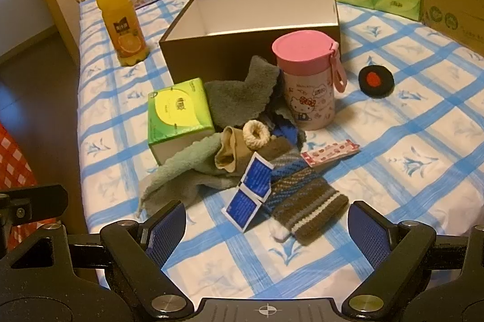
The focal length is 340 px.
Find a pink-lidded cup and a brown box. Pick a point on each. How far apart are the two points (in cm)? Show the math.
Pink-lidded cup: at (309, 59), depth ≈ 46.0 cm
Brown box: at (214, 38), depth ≈ 59.1 cm
Gap in the image plane ≈ 16.7 cm
Depth gap = 59.1 − 46.0 = 13.1 cm
Distance = √(gap in the image plane² + depth gap²) = √(16.7² + 13.1²) = 21.2 cm
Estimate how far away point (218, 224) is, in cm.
44.1
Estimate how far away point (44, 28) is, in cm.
251.8
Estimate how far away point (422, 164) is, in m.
0.453
